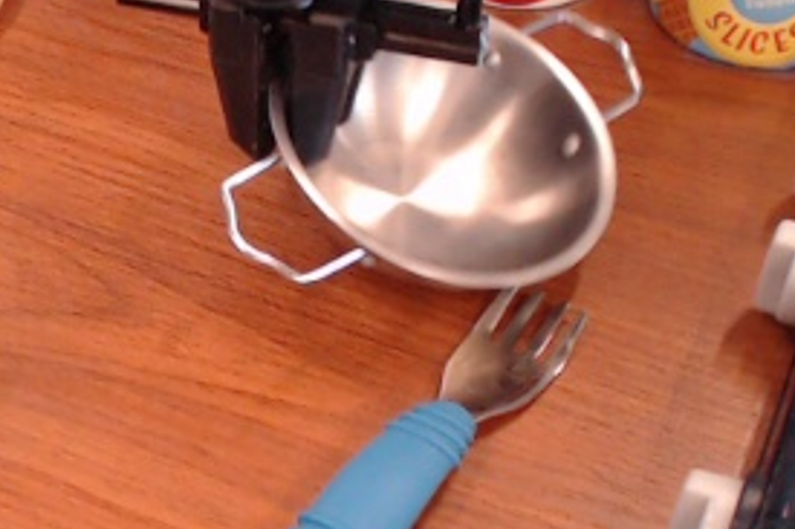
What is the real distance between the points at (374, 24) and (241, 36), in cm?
3.5
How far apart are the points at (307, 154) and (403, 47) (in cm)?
4.2
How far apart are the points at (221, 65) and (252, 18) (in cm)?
1.9
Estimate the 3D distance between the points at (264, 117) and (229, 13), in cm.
4.0
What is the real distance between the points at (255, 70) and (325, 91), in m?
0.020
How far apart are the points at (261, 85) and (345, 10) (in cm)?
3.9
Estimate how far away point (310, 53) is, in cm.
46.1
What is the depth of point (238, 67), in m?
0.472
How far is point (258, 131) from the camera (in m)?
0.489
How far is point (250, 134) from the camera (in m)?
0.487
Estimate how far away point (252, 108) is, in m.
0.480
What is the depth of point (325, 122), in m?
0.474
